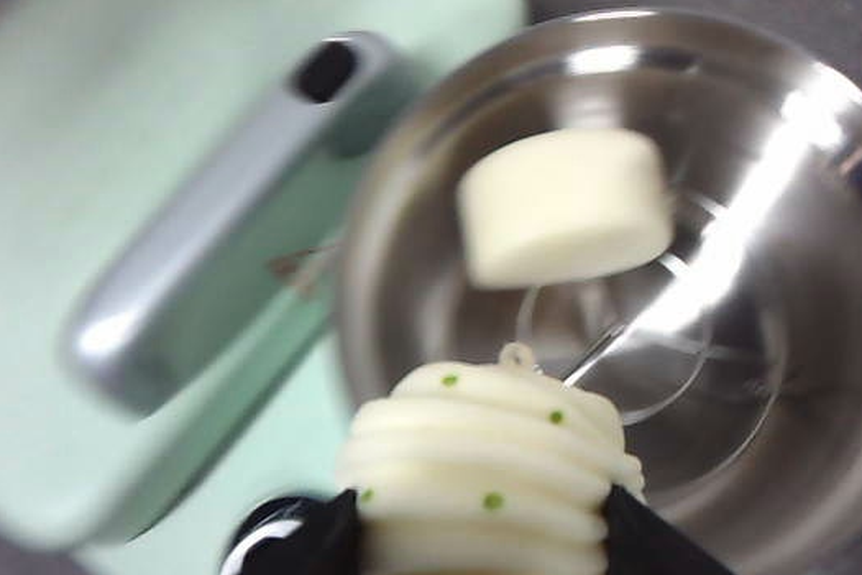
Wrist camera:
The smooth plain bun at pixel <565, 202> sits 8.2 inches from the camera.
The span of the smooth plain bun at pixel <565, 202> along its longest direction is 2.5 inches.
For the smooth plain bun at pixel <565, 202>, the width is 1.8 inches.
